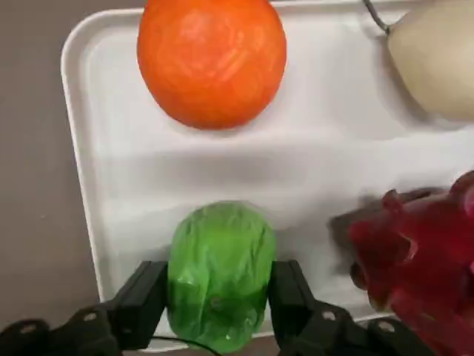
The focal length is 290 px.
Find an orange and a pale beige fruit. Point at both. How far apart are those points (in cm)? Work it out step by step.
Orange: at (212, 55), depth ≈ 11.5 cm
Pale beige fruit: at (432, 41), depth ≈ 15.5 cm
Gap across the image ≈ 11.9 cm
Depth gap = 15.5 - 11.5 = 4.0 cm
Total distance = √(gap across the image² + depth gap²) = √(11.9² + 4.0²) = 12.6 cm
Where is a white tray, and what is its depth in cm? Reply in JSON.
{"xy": [339, 139], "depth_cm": 19.8}
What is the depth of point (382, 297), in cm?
15.7
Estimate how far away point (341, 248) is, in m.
0.209
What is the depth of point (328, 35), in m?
0.187
